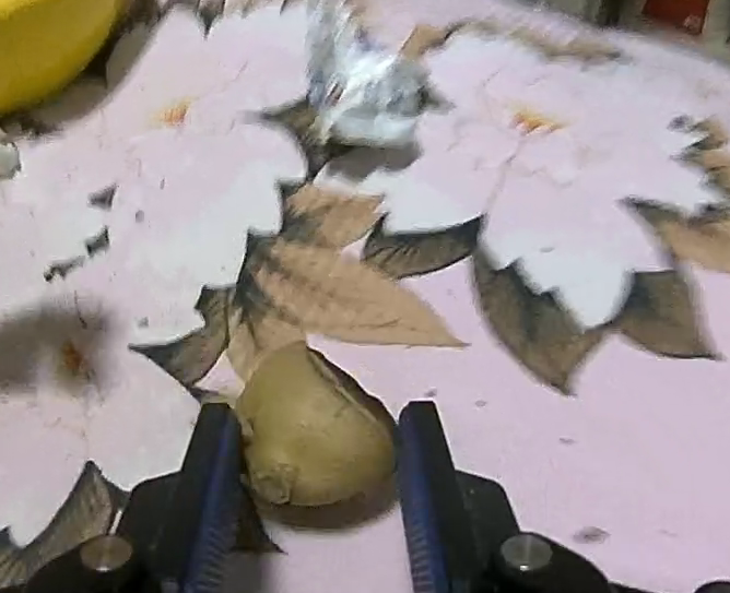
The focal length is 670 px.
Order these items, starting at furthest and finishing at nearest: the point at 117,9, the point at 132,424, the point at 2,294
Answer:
the point at 117,9, the point at 2,294, the point at 132,424

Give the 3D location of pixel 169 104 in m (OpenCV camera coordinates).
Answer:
(-0.069, -0.069, 0.226)

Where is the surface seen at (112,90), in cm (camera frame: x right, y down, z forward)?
(-9.8, -8.1, 24.1)

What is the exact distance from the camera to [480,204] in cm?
17.8

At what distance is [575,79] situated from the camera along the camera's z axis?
198 millimetres

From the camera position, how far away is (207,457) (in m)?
0.10

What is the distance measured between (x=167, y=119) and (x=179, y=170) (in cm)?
2.8

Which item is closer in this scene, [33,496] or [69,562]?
[69,562]

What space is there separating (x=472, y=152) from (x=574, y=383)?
7.4 cm

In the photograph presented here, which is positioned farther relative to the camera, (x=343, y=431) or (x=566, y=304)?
(x=566, y=304)

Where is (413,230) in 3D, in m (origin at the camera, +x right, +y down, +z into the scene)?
(0.013, -0.018, 0.180)

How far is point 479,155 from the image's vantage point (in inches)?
7.29

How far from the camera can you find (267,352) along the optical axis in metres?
0.17

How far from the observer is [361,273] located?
0.576 feet

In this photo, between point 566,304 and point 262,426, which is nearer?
point 262,426

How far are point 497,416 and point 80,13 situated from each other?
0.19 metres

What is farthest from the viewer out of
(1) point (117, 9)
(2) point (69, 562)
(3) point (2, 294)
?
(1) point (117, 9)

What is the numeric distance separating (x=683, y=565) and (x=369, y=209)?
12.2 centimetres

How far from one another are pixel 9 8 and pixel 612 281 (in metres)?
0.20

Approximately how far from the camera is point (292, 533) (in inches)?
5.21

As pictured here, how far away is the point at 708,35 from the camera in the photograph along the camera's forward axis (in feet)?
4.21

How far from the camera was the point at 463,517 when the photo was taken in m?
0.09

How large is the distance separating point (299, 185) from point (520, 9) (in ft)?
0.43
